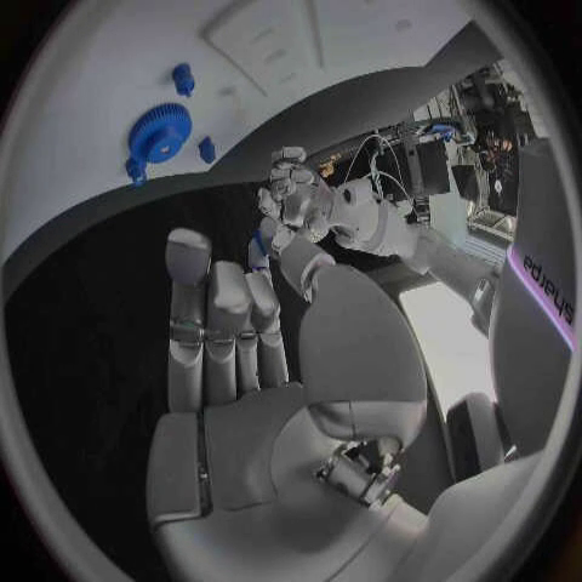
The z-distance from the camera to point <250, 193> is 1305 mm.
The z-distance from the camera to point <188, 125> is 105 mm.
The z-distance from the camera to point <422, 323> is 1729 mm.
